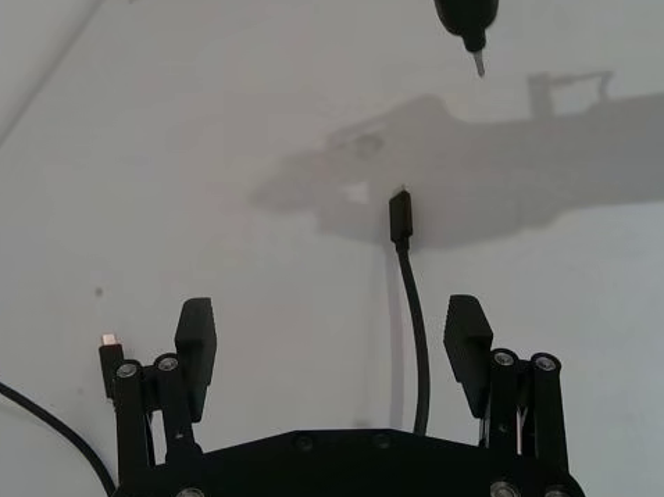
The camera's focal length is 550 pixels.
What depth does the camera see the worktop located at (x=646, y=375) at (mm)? It's roughly 243 mm from the lens.
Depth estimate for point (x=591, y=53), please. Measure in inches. It's roughly 13.2 in from the lens.
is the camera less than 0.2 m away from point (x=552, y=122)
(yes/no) no
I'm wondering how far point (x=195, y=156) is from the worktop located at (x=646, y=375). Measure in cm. The distance is about 29.4 cm.
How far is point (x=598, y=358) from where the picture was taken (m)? Roughly 0.252 m from the viewpoint.
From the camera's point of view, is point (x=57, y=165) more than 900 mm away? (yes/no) no
